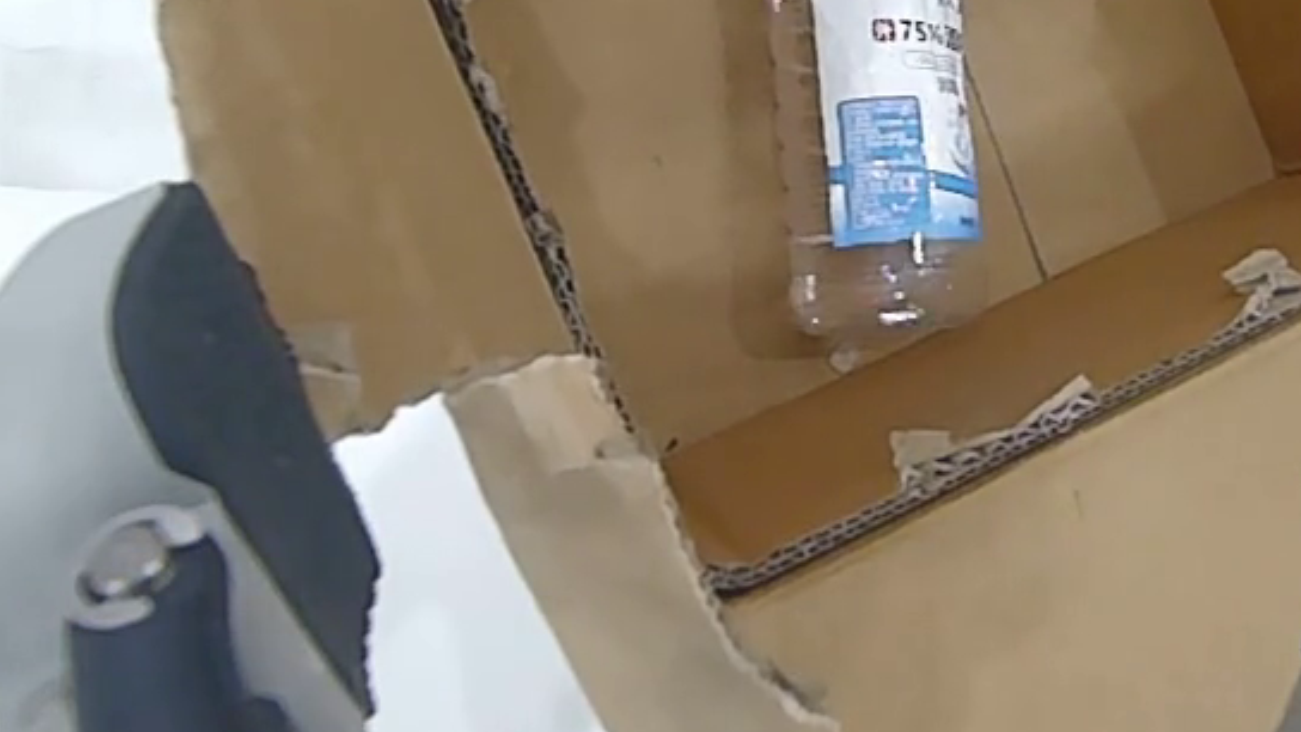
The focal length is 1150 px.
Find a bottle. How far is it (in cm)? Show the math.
Location: (864, 5)
Edge pixels: (777, 82), (962, 65)
Size in pixels = √((962 − 777)² + (82 − 65)²) = 186 px
Physical size ≈ 6.2 cm
Depth = focal length × physical size ÷ size in pixels = 1150 × 6.2 ÷ 186 = 38.3 cm
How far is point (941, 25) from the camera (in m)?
0.377
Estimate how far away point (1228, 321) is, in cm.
29.1
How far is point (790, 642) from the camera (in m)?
0.244
